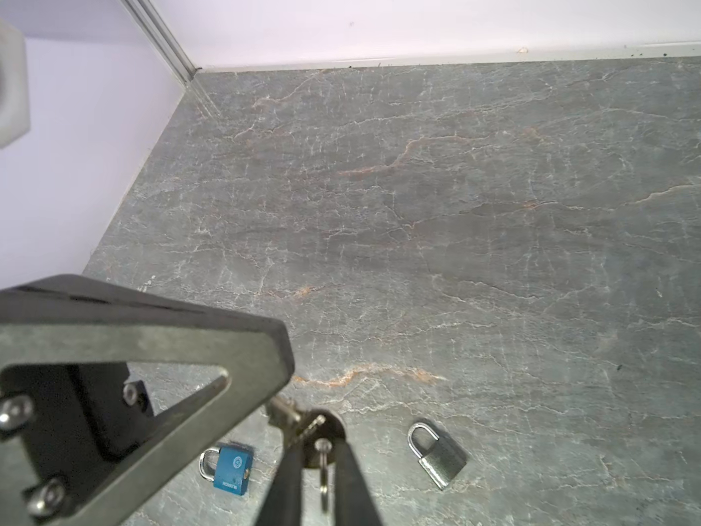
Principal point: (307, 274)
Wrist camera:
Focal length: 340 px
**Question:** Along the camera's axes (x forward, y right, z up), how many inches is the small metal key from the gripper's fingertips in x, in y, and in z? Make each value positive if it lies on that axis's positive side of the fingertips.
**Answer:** (0.0, 0.1, 0.4)

